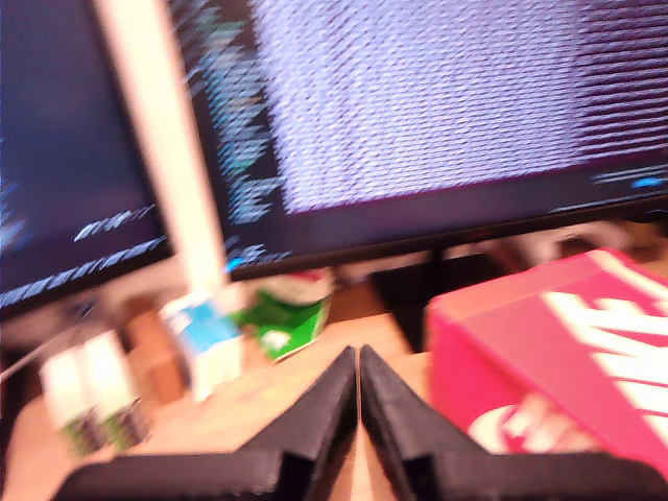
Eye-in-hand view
Query: the depth at the spot at (413, 55) in inches?
Result: 17.4 inches
Query: what is distance of the spot at (468, 340) to the camera
Report lengths in inches.
Result: 14.6 inches
Query: So how far away from us is the spot at (168, 199) in this picture in inches?
Result: 21.3 inches
Query: camera distance: the spot at (342, 309) less than the spot at (538, 271)?
Result: no
Query: Can you estimate how far the spot at (168, 199) is from the spot at (538, 271) in inches?
Result: 15.9 inches
Query: If I'm looking through this camera, how far away is the spot at (36, 81) in inches?
Result: 16.2 inches
